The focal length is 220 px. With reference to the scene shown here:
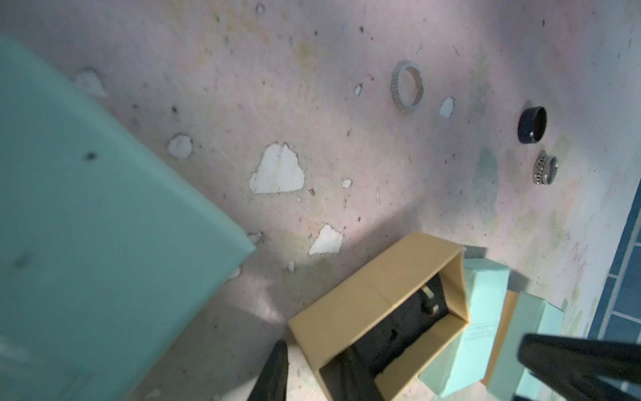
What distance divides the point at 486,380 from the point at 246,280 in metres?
0.22

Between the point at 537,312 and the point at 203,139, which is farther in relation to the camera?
the point at 537,312

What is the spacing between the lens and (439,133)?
118 mm

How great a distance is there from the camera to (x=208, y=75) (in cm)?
6.6

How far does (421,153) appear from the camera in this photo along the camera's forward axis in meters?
0.11

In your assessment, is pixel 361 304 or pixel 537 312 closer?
pixel 361 304

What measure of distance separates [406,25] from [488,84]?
71 mm

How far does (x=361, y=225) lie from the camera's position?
0.10 meters

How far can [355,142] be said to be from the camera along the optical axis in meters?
0.09

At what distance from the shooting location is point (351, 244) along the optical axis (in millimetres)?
103

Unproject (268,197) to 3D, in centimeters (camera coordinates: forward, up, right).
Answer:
(8.1, 0.6, -1.6)

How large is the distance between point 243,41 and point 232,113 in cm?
2.0

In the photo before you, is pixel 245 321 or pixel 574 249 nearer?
pixel 245 321

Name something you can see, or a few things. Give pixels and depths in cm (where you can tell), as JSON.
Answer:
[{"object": "steel ring", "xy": [545, 170]}, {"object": "studded ring", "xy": [409, 86]}, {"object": "table", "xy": [312, 70], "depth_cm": 8.0}, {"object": "black ring", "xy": [532, 125]}]

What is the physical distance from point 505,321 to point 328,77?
221 millimetres

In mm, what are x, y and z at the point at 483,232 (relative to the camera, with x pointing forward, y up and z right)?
(158, -11, 120)

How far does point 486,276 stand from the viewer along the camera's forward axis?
13.5 centimetres

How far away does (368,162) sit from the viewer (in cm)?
9.9
